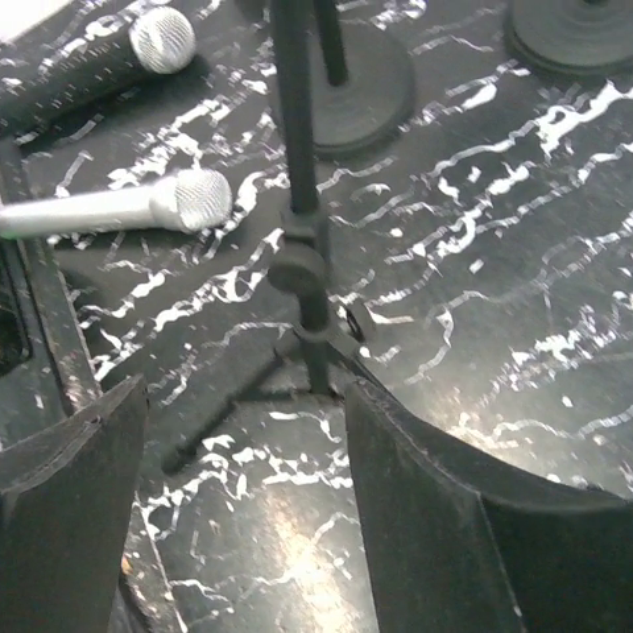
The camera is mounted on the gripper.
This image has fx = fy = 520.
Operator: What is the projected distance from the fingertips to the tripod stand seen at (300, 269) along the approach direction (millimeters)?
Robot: 53 mm in the pointing direction.
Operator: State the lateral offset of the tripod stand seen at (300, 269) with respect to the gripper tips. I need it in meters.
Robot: Estimate: 0.019 m right.
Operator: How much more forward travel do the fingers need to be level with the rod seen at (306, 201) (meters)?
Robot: 0.068 m more.
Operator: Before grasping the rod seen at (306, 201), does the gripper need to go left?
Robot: no
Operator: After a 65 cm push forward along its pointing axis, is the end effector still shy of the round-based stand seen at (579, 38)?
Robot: no
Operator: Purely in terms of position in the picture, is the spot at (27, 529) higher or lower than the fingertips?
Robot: In the picture, the spot at (27, 529) appears lower than the fingertips.
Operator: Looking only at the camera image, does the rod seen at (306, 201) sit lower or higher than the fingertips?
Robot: The rod seen at (306, 201) is higher in the camera image.
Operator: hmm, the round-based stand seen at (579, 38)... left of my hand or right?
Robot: Hmm, right.
